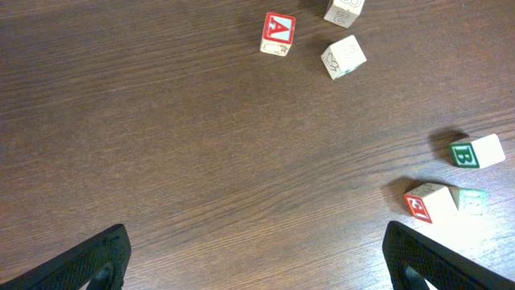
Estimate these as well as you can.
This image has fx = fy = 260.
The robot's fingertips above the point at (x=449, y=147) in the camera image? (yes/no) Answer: No.
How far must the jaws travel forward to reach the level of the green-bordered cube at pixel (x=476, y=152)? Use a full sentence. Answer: The approach depth from the fingertips to the green-bordered cube at pixel (x=476, y=152) is about 17 centimetres.
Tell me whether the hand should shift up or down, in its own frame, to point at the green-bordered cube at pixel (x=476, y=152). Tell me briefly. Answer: Move down.
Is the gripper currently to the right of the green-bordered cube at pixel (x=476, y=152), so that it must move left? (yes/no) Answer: No
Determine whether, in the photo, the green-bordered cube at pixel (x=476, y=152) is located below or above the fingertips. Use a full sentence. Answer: In the photo, the green-bordered cube at pixel (x=476, y=152) is above the fingertips.
